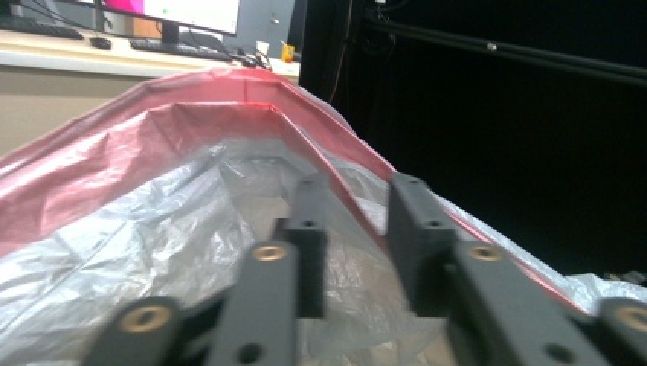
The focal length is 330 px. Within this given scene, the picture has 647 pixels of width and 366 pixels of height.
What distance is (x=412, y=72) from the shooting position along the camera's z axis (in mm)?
1312

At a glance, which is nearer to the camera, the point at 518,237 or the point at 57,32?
the point at 518,237

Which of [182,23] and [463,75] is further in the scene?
[182,23]

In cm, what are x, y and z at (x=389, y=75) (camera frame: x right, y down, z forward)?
(27.6, -45.6, 140.0)

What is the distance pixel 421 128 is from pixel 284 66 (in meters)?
1.014

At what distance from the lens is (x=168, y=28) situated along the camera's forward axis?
1609mm

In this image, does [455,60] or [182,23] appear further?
[182,23]

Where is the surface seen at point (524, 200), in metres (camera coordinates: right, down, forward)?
(0.643, 0.056, 1.063)

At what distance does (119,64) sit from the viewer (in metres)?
1.175

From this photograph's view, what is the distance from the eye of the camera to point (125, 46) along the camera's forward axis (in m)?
1.378

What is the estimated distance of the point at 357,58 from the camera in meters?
1.443

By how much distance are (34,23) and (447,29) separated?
61.66 inches

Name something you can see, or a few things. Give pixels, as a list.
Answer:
- bag (138,229)

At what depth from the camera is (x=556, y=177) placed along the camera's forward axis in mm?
989

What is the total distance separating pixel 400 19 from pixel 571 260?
1.055 m

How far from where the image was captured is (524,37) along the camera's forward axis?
3.287 feet

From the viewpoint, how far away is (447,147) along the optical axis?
1238 millimetres

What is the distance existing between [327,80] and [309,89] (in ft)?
0.292
